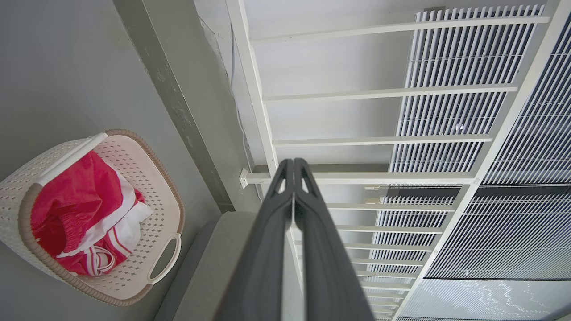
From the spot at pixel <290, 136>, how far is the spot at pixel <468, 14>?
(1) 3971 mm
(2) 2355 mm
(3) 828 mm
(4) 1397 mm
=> (3) 828 mm
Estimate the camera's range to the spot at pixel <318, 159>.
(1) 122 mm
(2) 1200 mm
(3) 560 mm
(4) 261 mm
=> (2) 1200 mm
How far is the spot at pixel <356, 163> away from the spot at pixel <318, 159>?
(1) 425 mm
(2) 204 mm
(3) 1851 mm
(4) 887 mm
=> (2) 204 mm
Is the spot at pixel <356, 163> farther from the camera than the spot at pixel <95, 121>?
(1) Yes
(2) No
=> (1) Yes
